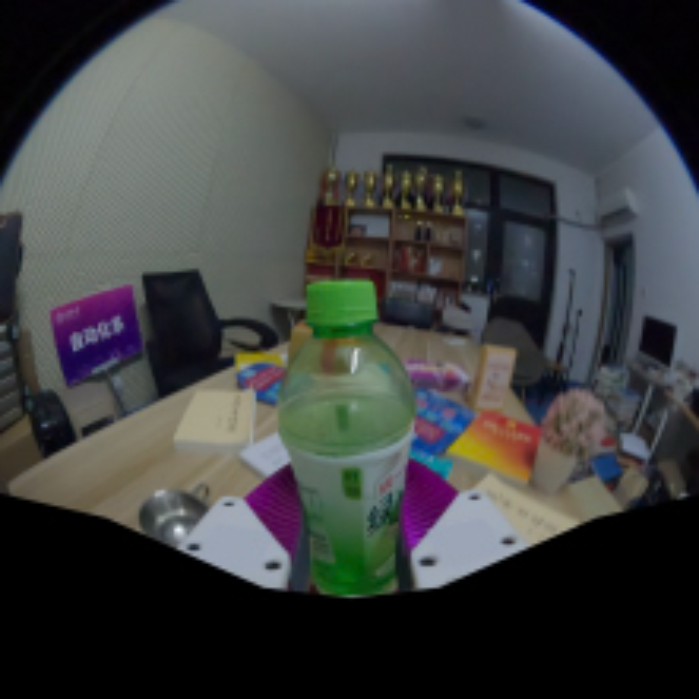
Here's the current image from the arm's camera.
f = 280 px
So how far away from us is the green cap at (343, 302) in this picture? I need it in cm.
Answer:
9.5
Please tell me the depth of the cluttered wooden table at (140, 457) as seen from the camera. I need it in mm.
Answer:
301
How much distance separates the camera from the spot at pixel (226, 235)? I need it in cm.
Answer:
179.6
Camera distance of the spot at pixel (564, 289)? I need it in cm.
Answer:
253.3
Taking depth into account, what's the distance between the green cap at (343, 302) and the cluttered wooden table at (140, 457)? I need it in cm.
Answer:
41.7
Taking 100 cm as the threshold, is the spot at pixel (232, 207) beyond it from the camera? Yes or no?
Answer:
yes
